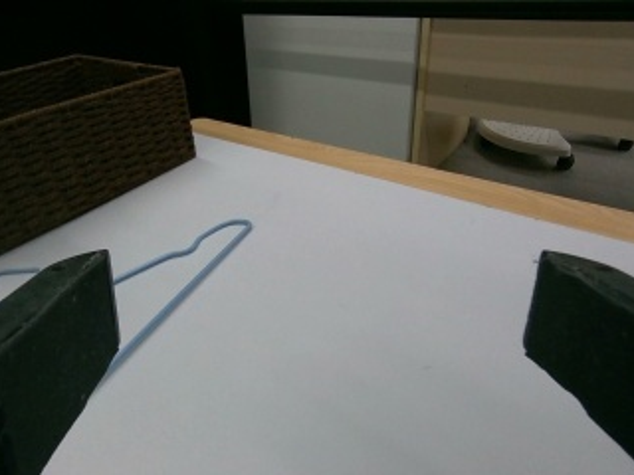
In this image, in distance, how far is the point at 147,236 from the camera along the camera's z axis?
0.434 meters

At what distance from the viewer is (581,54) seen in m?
1.191

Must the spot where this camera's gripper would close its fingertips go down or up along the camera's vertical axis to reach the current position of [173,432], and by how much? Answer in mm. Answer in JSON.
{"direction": "down", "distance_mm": 112}

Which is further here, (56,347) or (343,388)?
(343,388)

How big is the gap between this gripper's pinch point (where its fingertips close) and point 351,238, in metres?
0.305

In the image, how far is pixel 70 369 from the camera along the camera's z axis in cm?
7.1

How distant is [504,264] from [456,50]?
1.156m

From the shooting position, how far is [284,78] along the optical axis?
1.684m

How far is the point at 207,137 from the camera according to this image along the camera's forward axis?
25.96 inches

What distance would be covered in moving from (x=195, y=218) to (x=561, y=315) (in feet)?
1.361

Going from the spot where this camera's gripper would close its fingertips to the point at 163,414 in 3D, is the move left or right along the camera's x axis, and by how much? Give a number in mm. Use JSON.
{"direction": "left", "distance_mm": 96}

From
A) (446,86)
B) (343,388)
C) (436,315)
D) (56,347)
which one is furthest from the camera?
(446,86)

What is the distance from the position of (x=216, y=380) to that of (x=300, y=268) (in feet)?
0.426

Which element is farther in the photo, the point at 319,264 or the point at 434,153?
the point at 434,153

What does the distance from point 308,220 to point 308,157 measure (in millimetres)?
187

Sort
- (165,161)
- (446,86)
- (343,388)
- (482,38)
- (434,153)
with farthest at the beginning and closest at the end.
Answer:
(434,153) → (446,86) → (482,38) → (165,161) → (343,388)

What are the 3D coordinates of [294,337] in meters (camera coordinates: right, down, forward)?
(-0.017, 0.073, 0.314)

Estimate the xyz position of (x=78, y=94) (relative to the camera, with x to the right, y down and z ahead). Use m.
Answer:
(-0.389, -0.234, 0.668)

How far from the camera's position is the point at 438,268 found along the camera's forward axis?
0.374 metres

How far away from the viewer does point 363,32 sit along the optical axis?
1.438m

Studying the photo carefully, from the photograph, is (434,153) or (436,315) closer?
(436,315)

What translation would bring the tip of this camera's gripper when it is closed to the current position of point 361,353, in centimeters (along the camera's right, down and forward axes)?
(3.1, 7.3, 18.7)

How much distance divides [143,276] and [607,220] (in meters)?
0.451

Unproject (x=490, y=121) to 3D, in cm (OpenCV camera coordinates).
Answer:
(71.1, -48.0, 184.1)

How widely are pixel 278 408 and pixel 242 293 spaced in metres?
0.114

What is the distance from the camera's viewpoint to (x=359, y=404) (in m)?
0.267

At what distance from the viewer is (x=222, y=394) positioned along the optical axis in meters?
0.274
